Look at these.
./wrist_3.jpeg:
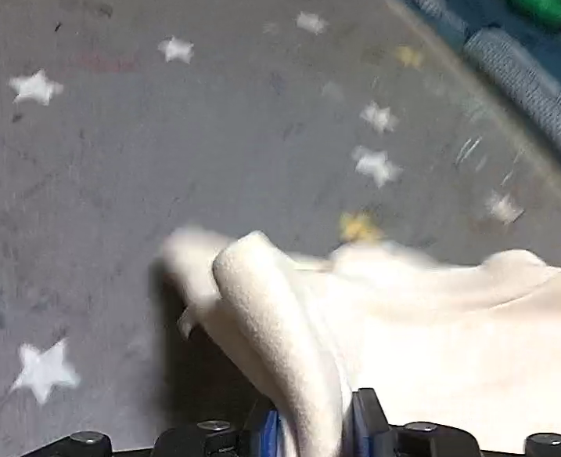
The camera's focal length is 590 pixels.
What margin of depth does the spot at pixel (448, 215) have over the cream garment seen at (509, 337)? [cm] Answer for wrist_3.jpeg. The spot at pixel (448, 215) is farther by 9.4 cm.
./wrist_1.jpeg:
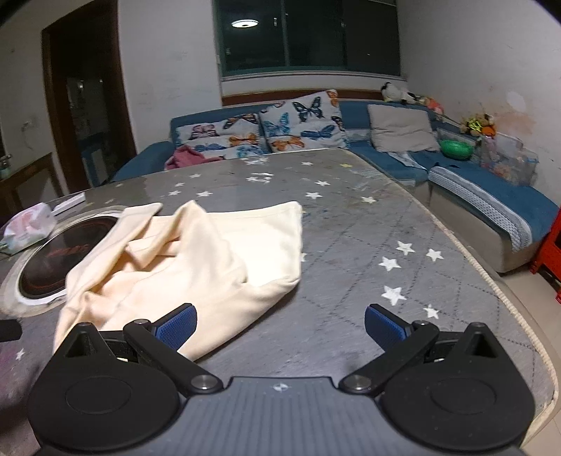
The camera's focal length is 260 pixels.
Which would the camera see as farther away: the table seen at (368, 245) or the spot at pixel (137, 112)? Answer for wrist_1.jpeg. That's the spot at pixel (137, 112).
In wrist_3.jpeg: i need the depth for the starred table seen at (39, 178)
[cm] Around 24.4 cm.
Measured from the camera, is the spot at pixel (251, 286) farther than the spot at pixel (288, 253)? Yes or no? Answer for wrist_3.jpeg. No
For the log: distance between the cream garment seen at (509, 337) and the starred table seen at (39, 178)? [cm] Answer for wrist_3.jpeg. 21.4 cm or so.
